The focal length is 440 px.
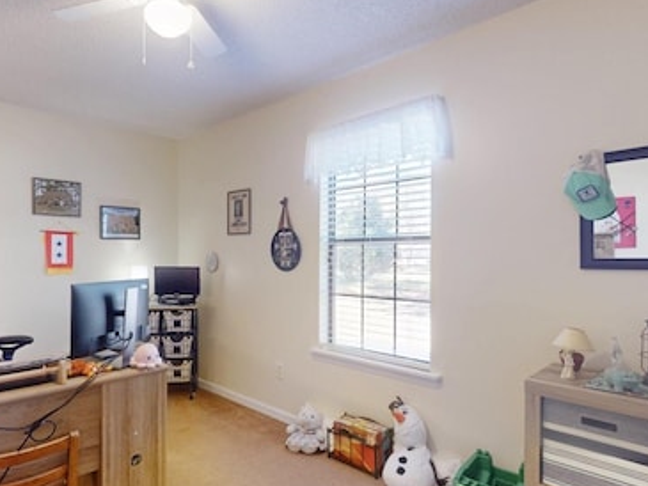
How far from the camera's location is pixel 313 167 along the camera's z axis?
3336 mm

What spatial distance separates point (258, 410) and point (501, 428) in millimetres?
2027

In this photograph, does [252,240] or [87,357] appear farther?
[252,240]

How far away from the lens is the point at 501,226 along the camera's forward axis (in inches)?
98.8

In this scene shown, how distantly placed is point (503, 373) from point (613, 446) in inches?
26.1

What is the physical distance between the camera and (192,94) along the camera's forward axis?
132 inches

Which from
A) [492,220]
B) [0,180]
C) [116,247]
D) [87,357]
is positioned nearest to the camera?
[87,357]

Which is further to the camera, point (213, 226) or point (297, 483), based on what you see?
point (213, 226)

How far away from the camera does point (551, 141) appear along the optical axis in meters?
2.37

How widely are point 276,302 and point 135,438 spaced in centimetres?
184

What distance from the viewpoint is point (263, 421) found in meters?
3.53

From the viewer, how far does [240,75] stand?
3060mm

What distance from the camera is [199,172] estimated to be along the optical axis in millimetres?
4401

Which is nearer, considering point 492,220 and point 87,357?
point 87,357

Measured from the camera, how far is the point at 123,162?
415cm

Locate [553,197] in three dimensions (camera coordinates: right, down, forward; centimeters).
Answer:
(110, -22, 235)

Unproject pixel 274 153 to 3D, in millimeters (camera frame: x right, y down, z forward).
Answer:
(-449, -752, 3677)

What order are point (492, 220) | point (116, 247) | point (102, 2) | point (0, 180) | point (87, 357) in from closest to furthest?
point (102, 2) → point (87, 357) → point (492, 220) → point (0, 180) → point (116, 247)

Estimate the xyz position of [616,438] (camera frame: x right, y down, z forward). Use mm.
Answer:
(1093, 754, 1828)

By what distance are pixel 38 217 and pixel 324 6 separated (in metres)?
2.95

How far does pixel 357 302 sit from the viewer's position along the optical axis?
3207 millimetres

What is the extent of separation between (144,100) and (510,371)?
3192 mm

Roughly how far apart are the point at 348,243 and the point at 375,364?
871mm
